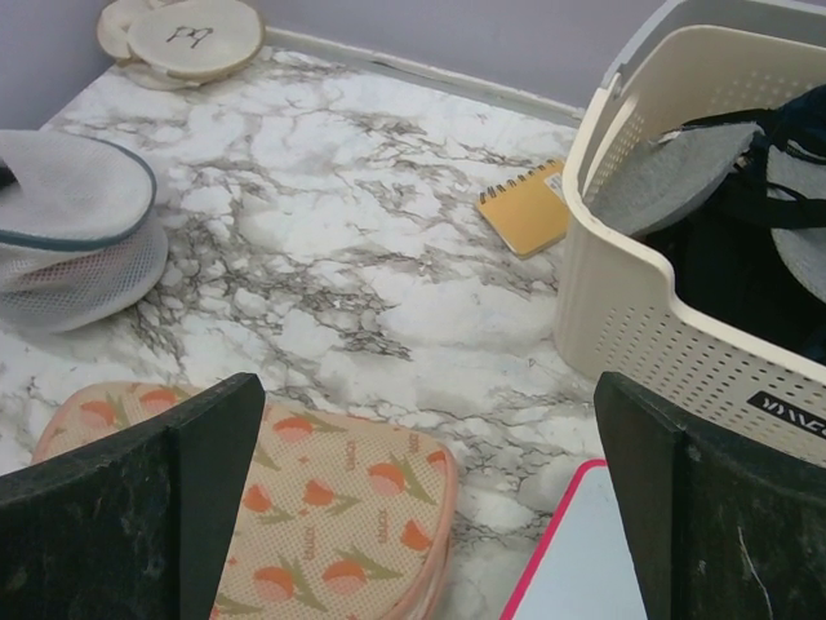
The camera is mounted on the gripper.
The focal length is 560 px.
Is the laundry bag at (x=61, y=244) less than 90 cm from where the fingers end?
Yes
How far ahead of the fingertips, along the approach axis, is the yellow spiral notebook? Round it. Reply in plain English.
About 35 cm along the axis.
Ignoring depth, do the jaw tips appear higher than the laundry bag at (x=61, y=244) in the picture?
No.
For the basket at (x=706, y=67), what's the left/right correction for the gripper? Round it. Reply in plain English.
21 cm right or so.
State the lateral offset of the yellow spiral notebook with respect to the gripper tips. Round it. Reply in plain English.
Estimate: 8 cm right.
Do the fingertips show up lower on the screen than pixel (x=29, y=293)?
Yes.
